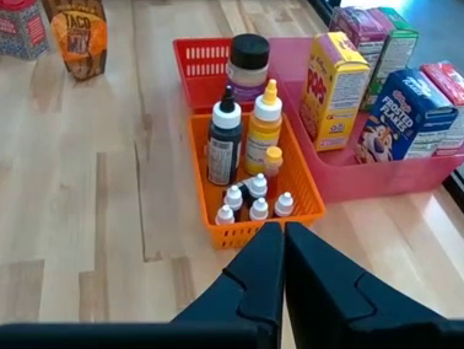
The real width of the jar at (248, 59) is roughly 4.5 centimeters.
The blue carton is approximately 8.1 centimeters in width.
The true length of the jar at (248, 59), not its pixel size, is 7.4 centimeters.
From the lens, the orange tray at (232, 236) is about 37.2 centimeters away.
